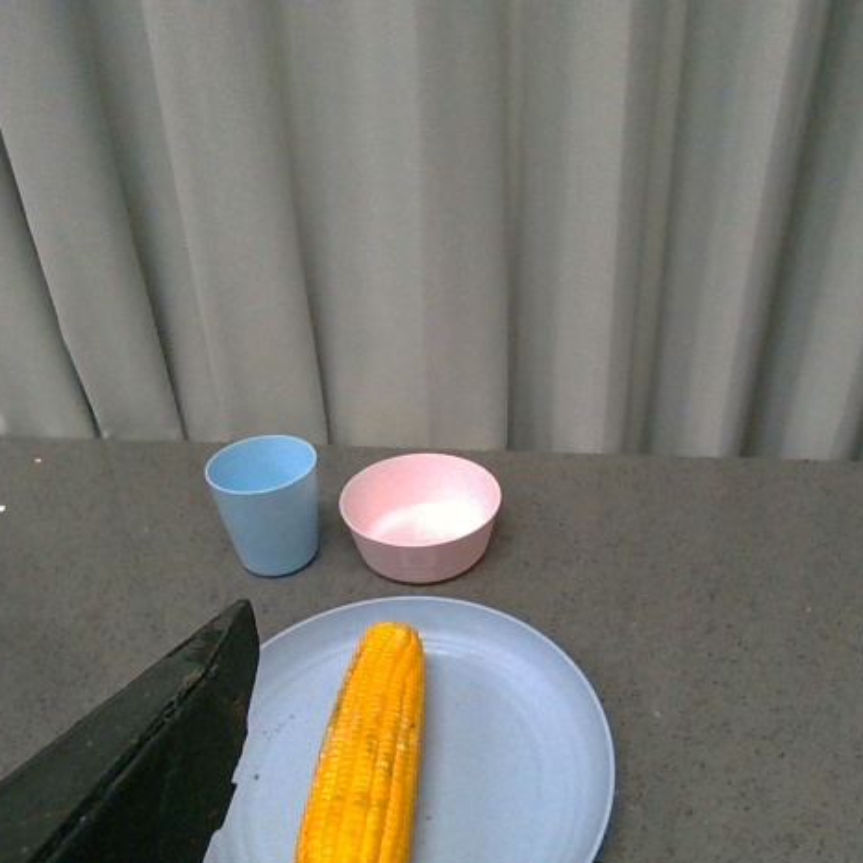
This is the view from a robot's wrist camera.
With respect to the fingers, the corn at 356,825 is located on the left.
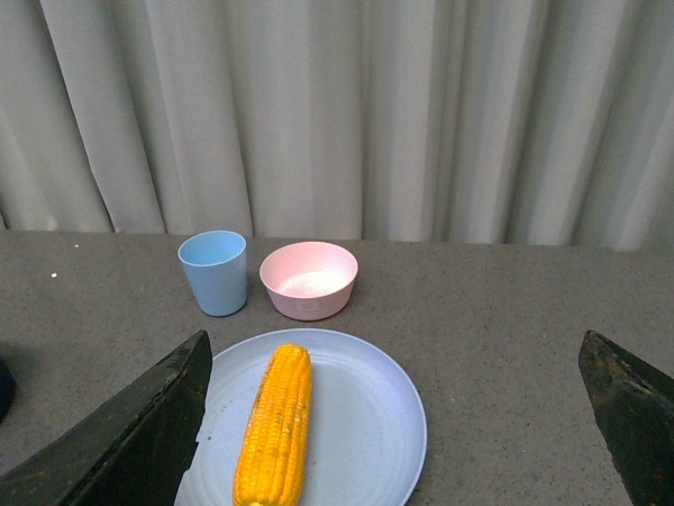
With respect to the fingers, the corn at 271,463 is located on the left.
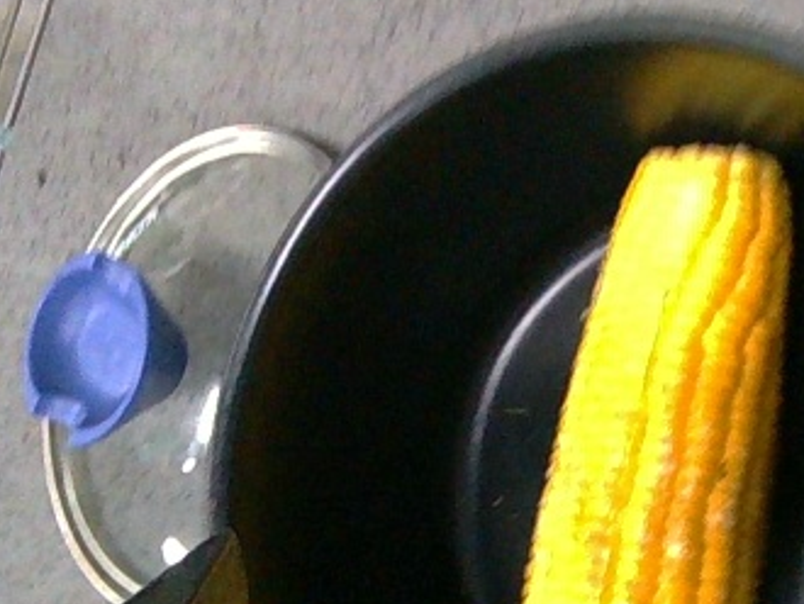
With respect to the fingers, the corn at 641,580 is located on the right.
